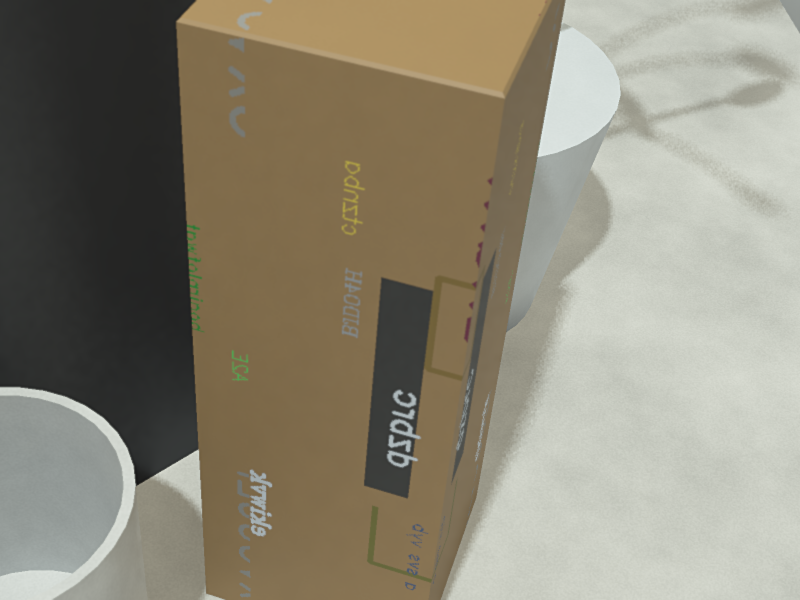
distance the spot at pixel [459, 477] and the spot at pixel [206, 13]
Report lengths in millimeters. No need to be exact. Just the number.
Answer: 160
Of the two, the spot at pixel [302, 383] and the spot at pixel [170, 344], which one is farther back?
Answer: spot at pixel [170, 344]
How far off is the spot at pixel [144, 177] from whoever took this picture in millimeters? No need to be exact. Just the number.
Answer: 356
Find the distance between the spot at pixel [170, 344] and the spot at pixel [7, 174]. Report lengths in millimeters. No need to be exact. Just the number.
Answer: 100
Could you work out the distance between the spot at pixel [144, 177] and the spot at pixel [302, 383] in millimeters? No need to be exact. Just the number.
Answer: 81
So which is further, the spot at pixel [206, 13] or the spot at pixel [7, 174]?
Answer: spot at pixel [7, 174]
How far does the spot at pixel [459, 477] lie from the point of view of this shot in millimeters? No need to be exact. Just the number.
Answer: 362
